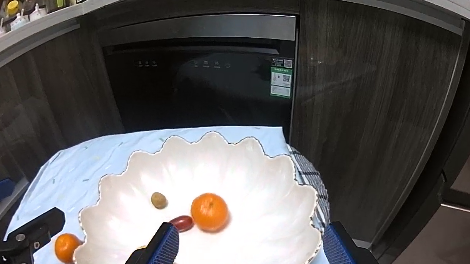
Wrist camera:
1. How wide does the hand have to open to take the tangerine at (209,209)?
46 mm.
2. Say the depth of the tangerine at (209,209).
281 mm.
